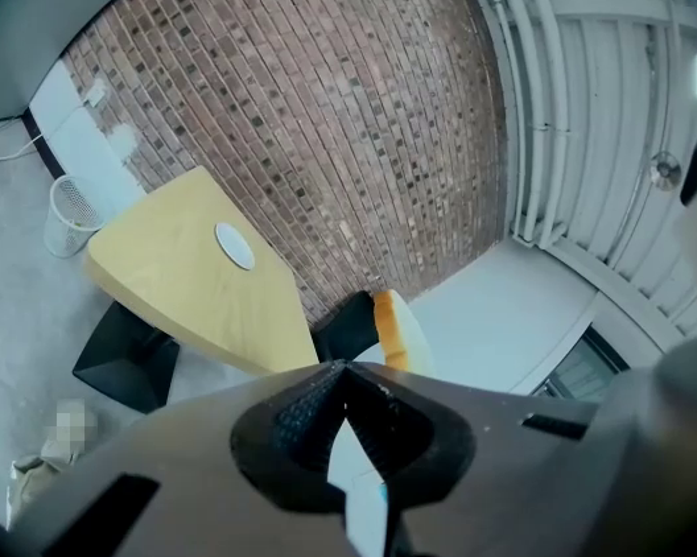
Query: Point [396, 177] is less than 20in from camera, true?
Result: Nope.
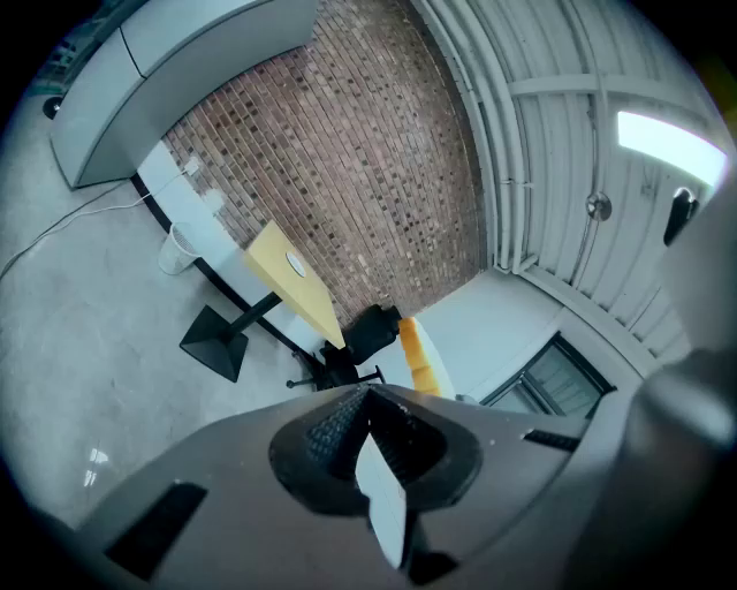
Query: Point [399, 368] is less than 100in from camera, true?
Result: Yep.
